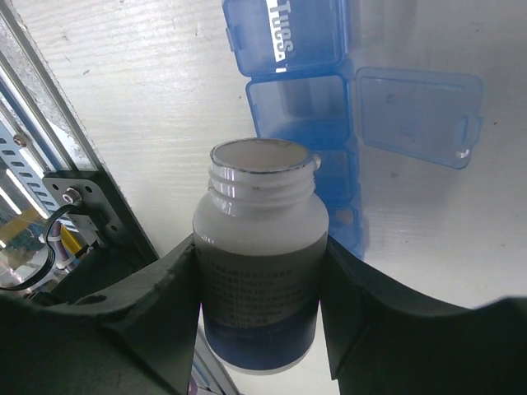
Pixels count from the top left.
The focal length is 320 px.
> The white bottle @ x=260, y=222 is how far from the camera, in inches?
4.0 in.
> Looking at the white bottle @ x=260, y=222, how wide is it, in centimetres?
4.4 cm.
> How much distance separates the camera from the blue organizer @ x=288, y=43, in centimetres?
12.6 cm.
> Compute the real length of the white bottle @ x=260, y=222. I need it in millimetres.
88 mm.
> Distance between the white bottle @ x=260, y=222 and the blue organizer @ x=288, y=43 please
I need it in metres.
0.074 m.
